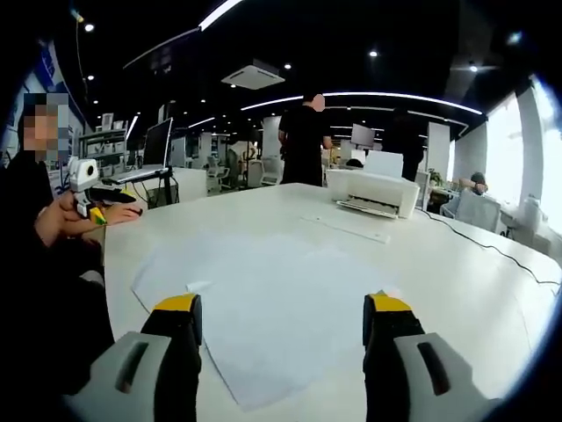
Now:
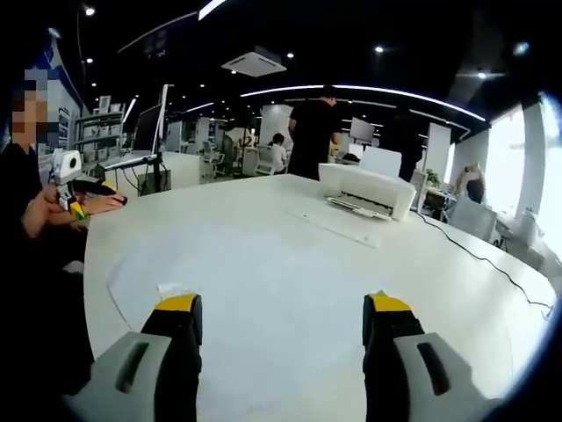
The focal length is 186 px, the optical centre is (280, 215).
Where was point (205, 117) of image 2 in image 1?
[207, 132]
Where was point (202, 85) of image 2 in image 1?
[203, 101]
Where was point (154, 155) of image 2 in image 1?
[166, 168]
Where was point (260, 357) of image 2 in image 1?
[292, 342]
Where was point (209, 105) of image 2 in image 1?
[210, 120]
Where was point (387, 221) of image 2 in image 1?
[394, 220]
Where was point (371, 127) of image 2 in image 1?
[371, 132]
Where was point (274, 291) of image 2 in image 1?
[297, 284]
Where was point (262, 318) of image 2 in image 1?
[289, 308]
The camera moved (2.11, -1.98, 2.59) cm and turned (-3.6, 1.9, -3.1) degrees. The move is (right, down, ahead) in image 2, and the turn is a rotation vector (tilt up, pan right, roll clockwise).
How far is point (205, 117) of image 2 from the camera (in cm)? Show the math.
Match in image 1: (207, 132)
Lens distortion: too large to triangulate
Depth by eye ≈ 465.0 cm
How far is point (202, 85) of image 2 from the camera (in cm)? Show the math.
Match in image 1: (203, 101)
Lens distortion: too large to triangulate
Depth by eye ≈ 368.4 cm
